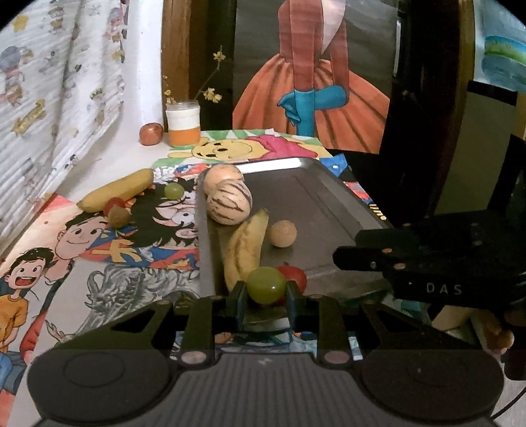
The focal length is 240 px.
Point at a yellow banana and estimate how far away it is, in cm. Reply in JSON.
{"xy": [245, 248], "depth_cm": 20.5}
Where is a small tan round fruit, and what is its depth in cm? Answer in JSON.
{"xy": [281, 233], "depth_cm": 23.5}
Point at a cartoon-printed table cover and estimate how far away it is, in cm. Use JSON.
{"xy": [108, 263], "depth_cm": 20.7}
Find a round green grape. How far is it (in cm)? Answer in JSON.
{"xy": [266, 285], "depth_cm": 14.6}
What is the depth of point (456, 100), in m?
0.528
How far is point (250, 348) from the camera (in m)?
0.156
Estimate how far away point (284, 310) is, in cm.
17.4
